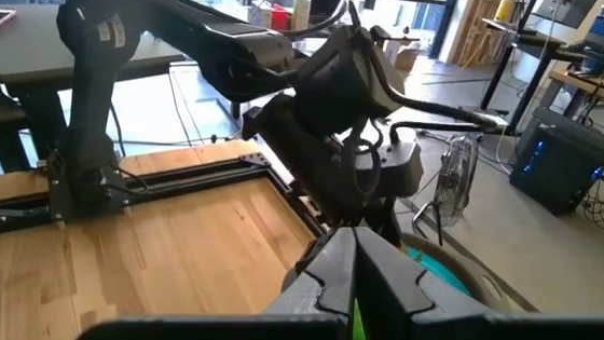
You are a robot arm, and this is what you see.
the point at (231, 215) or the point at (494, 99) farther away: the point at (494, 99)
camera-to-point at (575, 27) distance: 8.7 ft
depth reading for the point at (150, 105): 9.7 ft
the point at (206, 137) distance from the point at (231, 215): 6.5 ft
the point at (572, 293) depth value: 6.0 ft
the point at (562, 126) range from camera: 8.0 ft
